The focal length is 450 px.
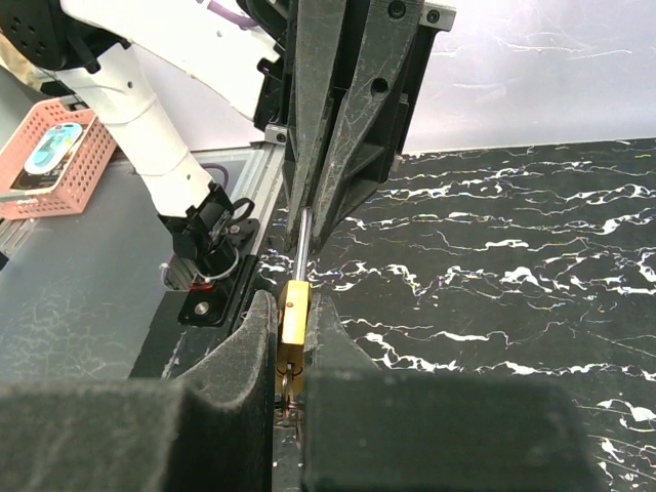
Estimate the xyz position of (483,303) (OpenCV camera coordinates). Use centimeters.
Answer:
(18.5, 6.9, 53.1)

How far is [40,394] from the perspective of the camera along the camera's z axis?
0.107 ft

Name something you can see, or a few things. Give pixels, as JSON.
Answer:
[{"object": "key", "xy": [288, 387]}]

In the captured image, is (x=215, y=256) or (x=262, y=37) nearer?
(x=262, y=37)

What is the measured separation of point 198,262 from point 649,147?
2.177ft

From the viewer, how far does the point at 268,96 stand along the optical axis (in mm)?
343

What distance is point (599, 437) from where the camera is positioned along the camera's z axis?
411mm

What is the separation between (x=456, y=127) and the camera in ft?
2.49

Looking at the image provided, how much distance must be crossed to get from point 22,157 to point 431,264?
876 mm

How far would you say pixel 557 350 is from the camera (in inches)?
18.73

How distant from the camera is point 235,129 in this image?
33.57 inches

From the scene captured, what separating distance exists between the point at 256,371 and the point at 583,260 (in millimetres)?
563

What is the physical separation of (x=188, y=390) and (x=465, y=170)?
70.4 centimetres

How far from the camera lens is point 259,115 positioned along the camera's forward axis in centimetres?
35.5

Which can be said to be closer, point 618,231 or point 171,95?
point 618,231

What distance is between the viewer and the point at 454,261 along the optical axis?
0.58 meters

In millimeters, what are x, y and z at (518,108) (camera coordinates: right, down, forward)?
(303, -220, 712)

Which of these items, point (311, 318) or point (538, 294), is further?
point (538, 294)
